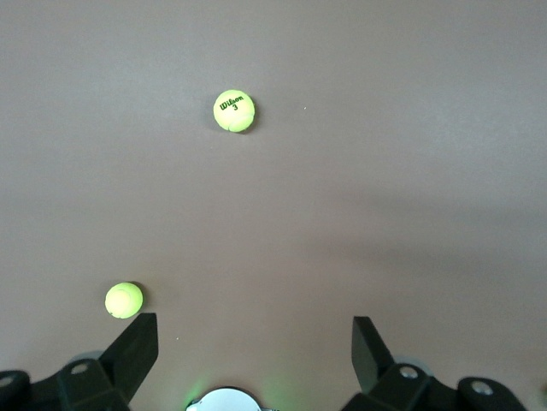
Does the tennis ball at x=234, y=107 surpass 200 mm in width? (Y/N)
N
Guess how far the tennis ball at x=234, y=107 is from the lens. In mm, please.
about 539 mm
